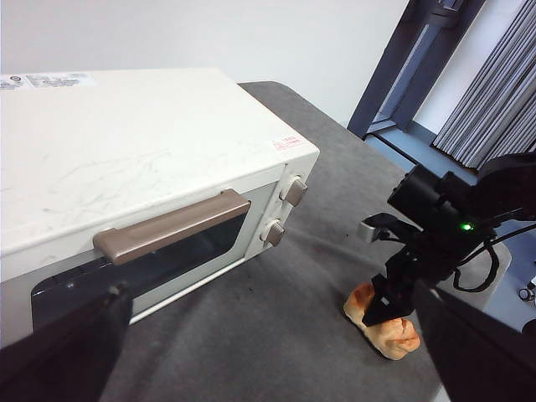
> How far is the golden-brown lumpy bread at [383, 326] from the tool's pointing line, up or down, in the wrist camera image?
Down 0.255 m.
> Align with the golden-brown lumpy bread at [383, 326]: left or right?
Right.
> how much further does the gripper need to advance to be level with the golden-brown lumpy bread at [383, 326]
0.303 m.
